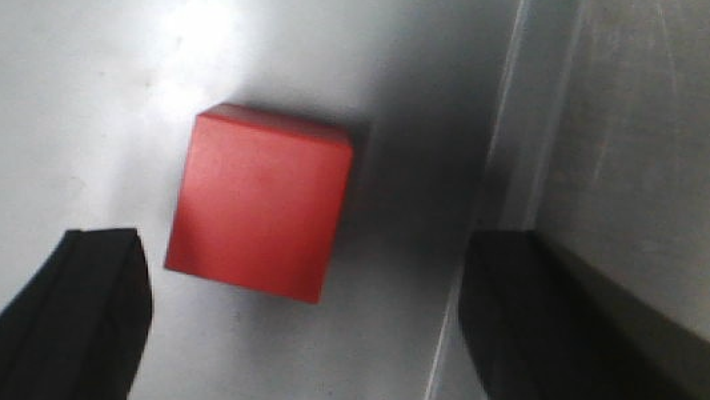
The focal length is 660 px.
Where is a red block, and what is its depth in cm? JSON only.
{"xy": [264, 175], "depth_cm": 14.6}
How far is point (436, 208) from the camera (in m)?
0.180
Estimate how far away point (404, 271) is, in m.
0.184
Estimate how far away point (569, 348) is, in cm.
8.7
